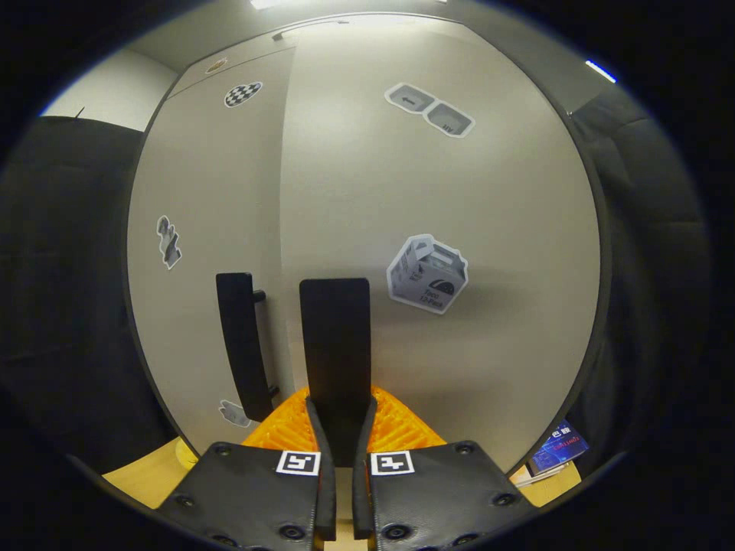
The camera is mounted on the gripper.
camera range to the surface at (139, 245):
195 millimetres
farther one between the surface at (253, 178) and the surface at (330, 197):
the surface at (253, 178)
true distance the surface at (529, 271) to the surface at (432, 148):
118 millimetres
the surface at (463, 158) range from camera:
144 millimetres
